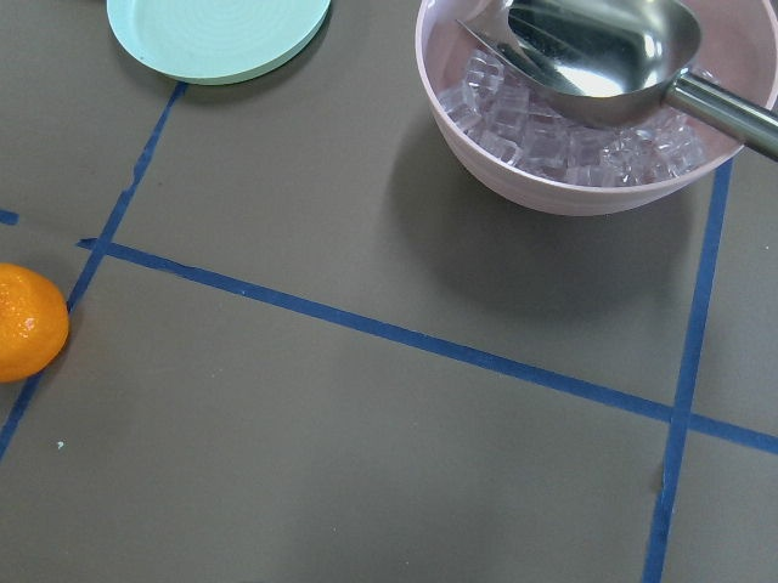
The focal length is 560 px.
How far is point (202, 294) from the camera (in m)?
0.384
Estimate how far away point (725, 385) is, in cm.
34.1
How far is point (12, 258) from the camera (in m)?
0.403
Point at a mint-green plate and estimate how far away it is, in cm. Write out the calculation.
Pixel: (196, 41)
Endpoints: (119, 42), (308, 42)
Apparent span = 308 − 119 = 189 px
Real span ≈ 14.9 cm
Depth = focal length × real span ÷ apparent span = 560 × 14.9 ÷ 189 = 44.1 cm
